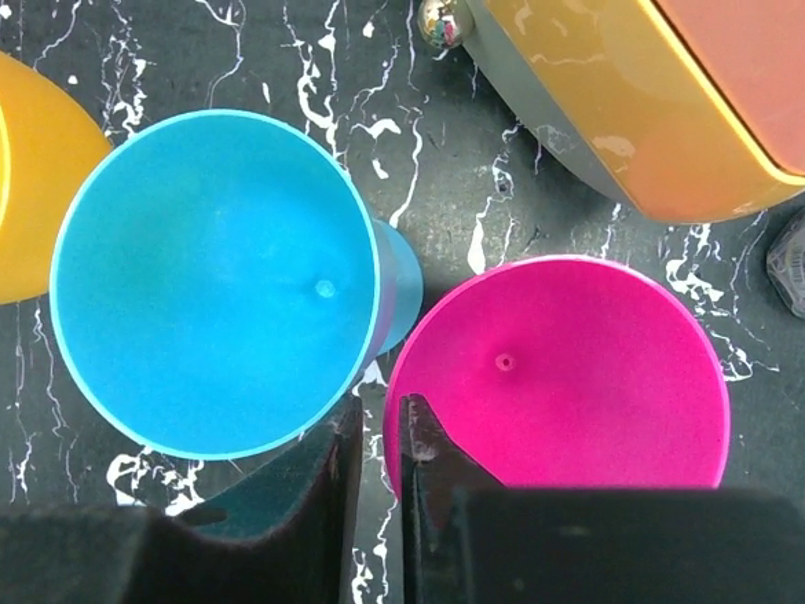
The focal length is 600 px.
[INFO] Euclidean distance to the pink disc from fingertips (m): 0.08
